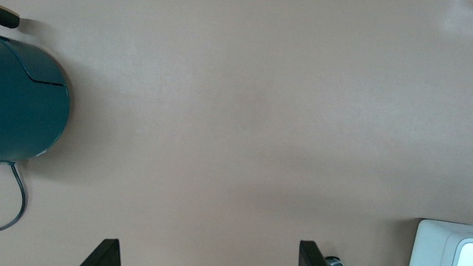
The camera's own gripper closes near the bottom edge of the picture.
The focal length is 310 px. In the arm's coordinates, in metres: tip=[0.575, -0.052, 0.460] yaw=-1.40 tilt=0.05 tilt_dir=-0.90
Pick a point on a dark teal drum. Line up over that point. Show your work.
Dark teal drum: pixel (13, 107)
Going straight down, the gripper lands at: (215, 160)
Error right in the picture ≈ -0.291 m
Error up in the picture ≈ 0.104 m
Picture right, in the arm's axes = (cos(yaw), sin(yaw)) = (cos(-1.40), sin(-1.40)) = (0.170, -0.985)
Picture up, in the arm's axes = (-sin(yaw), cos(yaw)) = (0.985, 0.170)
Move = error right × picture right + error up × picture up = -0.291 × (0.170, -0.985) + 0.104 × (0.985, 0.170) = (0.053, 0.304) m
Goal = tip + move = (0.575, -0.052) + (0.053, 0.304) = (0.628, 0.252) m
Length of the move = √(0.053² + 0.304²) = 0.309 m
Lined up already (within 0.02 m)? 0.309 ≥ 0.02, so no
